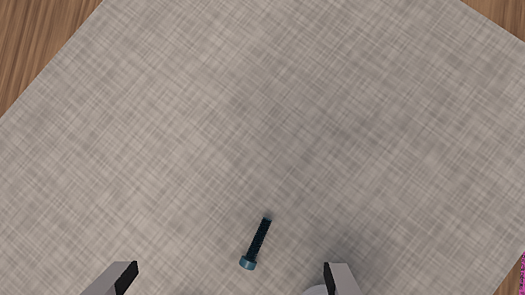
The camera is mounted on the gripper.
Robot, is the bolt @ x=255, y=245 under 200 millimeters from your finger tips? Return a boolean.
true

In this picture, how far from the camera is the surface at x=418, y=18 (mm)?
Around 228 millimeters.

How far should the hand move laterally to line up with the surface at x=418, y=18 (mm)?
From here, 130 millimeters to the right.

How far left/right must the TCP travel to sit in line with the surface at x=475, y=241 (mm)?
I'd say 161 millimeters to the right.

